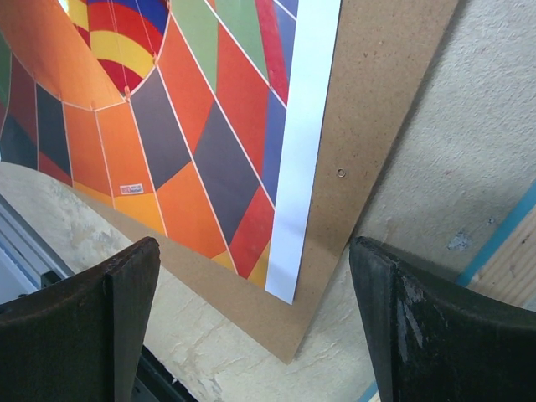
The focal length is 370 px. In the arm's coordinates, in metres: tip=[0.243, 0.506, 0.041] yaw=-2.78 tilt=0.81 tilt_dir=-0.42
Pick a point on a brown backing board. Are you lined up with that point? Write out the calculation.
Brown backing board: pixel (391, 29)
Going straight down, the gripper lands at: (287, 224)
Error right in the picture ~ 0.038 m
Error up in the picture ~ 0.080 m
Picture right, in the arm's axes = (cos(yaw), sin(yaw)) = (cos(-2.78), sin(-2.78)) = (-0.935, -0.354)
Picture up, in the arm's axes = (-sin(yaw), cos(yaw)) = (0.354, -0.935)
Move = error right * picture right + error up * picture up = 0.038 * (-0.935, -0.354) + 0.080 * (0.354, -0.935) = (-0.007, -0.088) m
Target = tip + move = (0.243, 0.506) + (-0.007, -0.088) = (0.236, 0.418) m
Length of the move = sqrt((-0.007)**2 + (-0.088)**2) = 0.088 m
Lined up (within 0.02 m)? 0.088 >= 0.02, so no
